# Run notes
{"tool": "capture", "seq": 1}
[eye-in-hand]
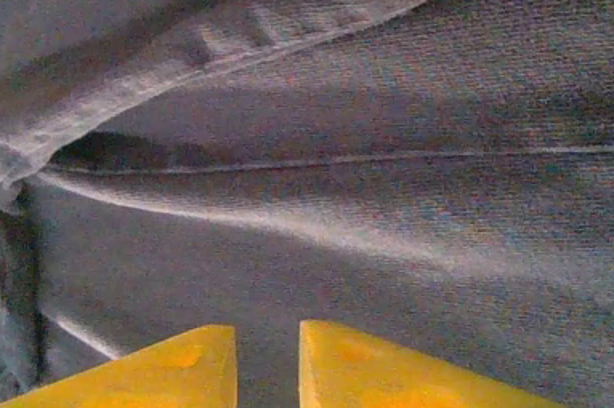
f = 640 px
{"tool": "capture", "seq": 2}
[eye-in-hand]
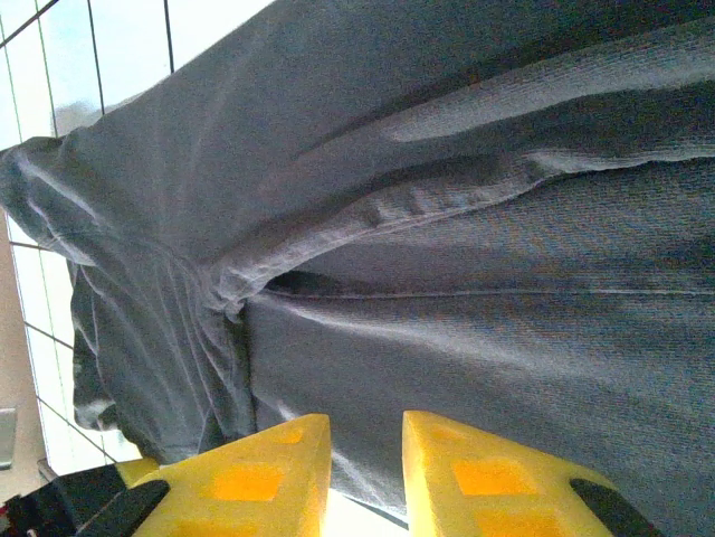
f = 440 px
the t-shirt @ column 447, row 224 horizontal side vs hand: right
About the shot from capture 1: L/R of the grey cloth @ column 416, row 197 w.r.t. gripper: right
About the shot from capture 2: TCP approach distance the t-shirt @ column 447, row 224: 0.076 m
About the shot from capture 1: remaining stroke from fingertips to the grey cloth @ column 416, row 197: 0.045 m
